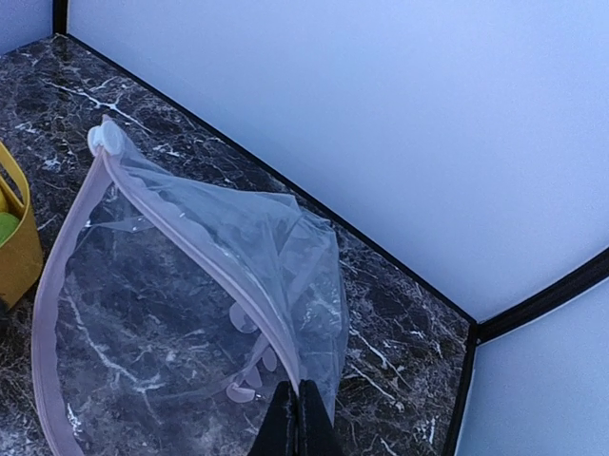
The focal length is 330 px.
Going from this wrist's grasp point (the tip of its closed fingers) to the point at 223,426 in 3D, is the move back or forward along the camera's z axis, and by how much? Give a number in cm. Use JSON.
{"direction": "forward", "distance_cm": 20.1}

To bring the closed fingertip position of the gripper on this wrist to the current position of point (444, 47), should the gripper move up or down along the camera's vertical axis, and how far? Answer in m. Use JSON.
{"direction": "up", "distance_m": 0.276}

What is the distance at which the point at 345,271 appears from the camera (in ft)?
1.572

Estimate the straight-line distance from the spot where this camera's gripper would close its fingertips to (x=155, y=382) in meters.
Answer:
0.270

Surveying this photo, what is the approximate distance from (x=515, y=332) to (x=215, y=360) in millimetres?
520

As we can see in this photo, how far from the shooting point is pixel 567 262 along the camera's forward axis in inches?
15.84

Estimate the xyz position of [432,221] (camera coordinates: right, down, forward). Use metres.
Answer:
(0.218, -0.011, 0.488)

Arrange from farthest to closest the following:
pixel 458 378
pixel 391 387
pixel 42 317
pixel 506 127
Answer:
pixel 458 378 > pixel 391 387 > pixel 506 127 > pixel 42 317

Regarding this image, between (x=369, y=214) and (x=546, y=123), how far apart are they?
314 mm

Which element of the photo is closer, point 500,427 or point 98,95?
point 500,427

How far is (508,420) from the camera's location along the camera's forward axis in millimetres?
368

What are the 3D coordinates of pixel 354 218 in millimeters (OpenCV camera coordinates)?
(101, -18, 552)

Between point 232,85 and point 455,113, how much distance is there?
347 millimetres

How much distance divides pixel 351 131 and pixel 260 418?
1.308 ft

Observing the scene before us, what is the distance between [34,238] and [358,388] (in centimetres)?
40.8

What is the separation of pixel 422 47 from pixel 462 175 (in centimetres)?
18.7

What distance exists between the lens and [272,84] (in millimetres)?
468

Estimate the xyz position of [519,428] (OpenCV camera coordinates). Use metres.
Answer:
(0.329, 0.295, 0.339)

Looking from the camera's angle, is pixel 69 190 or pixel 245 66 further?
pixel 245 66

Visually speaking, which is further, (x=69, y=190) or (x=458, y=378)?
(x=458, y=378)

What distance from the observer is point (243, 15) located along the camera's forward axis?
414mm

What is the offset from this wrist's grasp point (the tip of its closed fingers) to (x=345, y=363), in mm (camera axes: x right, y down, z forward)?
(64, 121, 299)

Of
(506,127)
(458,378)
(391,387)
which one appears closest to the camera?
(506,127)

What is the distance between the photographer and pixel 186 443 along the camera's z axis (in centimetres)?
26.8

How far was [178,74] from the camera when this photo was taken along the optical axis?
527 mm

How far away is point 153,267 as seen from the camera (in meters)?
0.365

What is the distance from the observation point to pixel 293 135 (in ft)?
1.664
